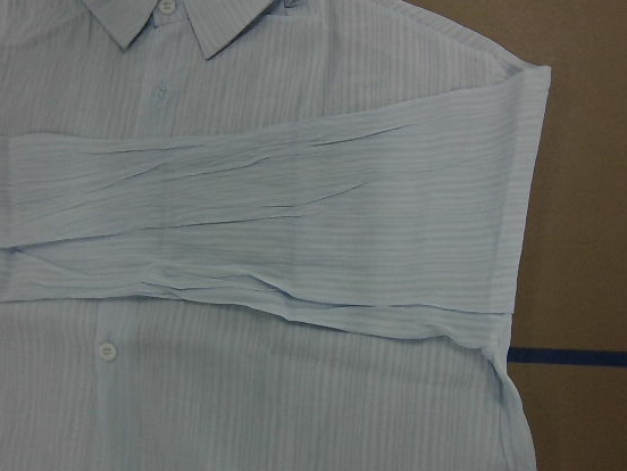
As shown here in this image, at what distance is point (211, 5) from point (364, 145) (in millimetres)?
157

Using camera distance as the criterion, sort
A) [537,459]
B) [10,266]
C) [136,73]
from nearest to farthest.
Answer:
[537,459] < [10,266] < [136,73]

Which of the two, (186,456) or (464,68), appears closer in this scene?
(186,456)

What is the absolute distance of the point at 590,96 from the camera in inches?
14.34

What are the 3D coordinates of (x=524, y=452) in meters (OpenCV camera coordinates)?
(0.134, 0.138, 0.329)

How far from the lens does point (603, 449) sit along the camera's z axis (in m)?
0.326

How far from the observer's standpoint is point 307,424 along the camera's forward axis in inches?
13.44

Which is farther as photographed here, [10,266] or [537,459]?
[10,266]

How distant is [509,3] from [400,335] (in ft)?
0.827

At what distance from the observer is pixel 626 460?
0.324 meters

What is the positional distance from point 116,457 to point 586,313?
32.5 centimetres

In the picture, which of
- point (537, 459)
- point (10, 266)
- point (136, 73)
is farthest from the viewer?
point (136, 73)

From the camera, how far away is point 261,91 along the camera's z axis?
1.260ft

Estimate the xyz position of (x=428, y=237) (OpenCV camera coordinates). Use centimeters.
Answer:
(7.8, 0.1, 35.5)

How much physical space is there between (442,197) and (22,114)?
0.313 metres

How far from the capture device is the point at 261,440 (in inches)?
13.51

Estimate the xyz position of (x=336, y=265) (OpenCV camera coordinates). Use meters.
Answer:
(0.016, 0.020, 0.356)

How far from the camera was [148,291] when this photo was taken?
35.9 cm

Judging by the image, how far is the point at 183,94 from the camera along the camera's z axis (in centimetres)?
38.8

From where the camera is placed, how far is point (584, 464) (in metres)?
0.326

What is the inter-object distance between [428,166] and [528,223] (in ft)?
0.255

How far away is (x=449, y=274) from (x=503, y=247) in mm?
41

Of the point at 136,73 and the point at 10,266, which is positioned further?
the point at 136,73
